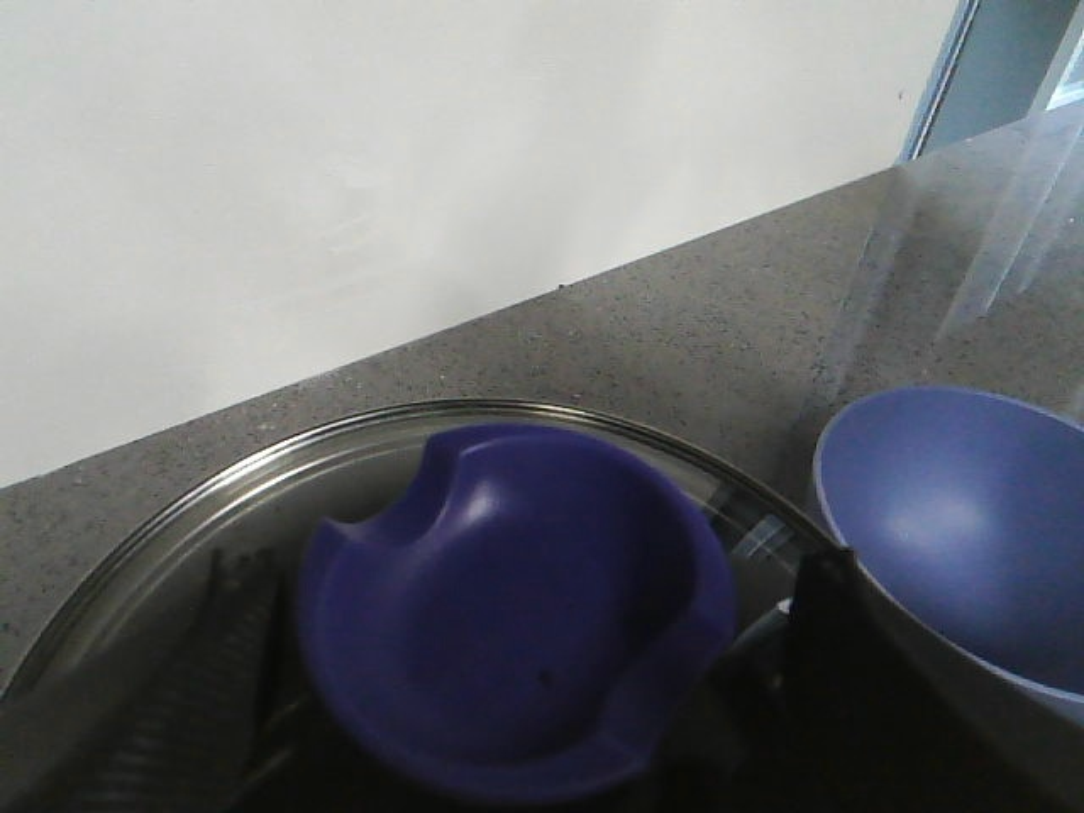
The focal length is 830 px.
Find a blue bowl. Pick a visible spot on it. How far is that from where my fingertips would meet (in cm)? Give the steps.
Where the fingertips would meet: pixel (540, 610), depth ≈ 11.6 cm
Blue bowl: pixel (510, 630), depth ≈ 11.9 cm
Forward = object depth - fingertip depth = 11.9 - 11.6 = 0.3 cm
Right of the fingertips ≈ -0.4 cm
Down from the fingertips ≈ 0.4 cm
Total distance = sqrt(forward^2 + right^2 + down^2) = sqrt(0.3^2 + (-0.4)^2 + 0.4^2) = 0.6 cm
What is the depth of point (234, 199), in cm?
35.0
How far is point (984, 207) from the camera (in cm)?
66.2
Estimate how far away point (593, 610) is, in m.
0.122
